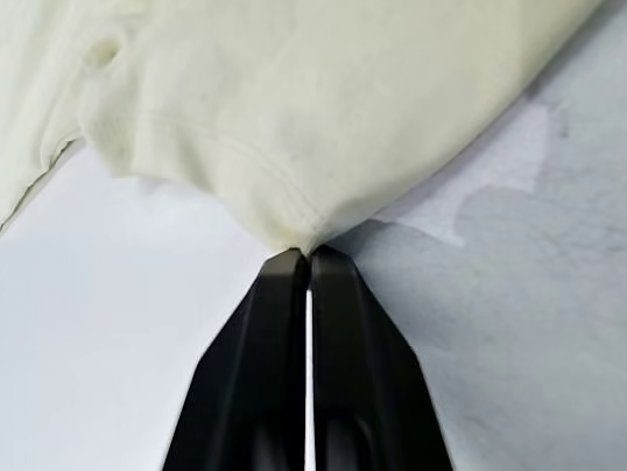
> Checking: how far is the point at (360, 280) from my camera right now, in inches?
About 3 in.
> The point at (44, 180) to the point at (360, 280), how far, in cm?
About 26 cm.
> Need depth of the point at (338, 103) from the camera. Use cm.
About 8 cm.
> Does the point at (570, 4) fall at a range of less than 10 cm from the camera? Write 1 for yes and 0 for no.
1
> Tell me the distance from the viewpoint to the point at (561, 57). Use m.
About 0.06 m.
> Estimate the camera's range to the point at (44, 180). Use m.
About 0.25 m.
